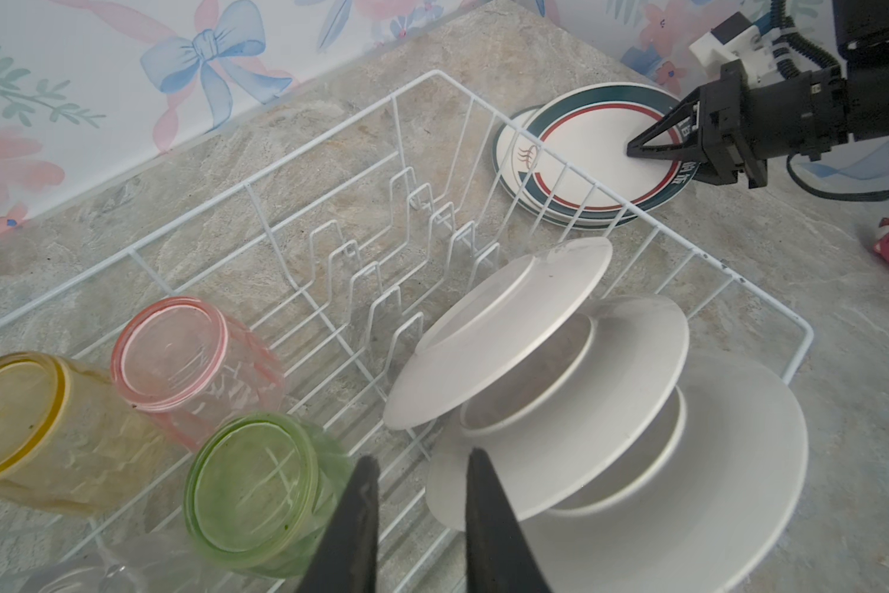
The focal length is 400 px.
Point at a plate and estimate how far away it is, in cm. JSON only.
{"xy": [554, 446], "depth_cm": 17.7}
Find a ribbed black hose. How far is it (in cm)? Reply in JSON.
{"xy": [798, 42], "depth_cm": 34.5}
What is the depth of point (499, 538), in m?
0.068
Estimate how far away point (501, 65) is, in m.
0.565
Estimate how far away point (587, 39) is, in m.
0.651
